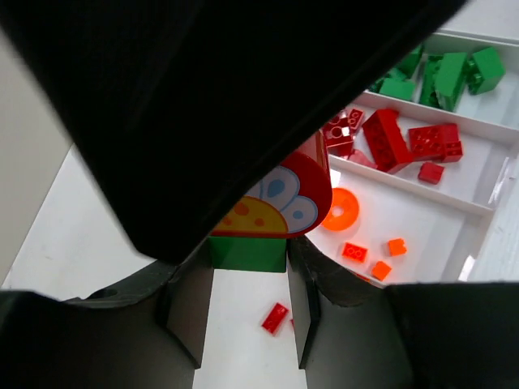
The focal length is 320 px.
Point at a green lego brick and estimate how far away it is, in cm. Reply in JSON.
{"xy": [487, 70], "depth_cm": 30.9}
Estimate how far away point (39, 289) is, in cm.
47.7
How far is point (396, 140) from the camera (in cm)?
32.5
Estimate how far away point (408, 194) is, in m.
0.338
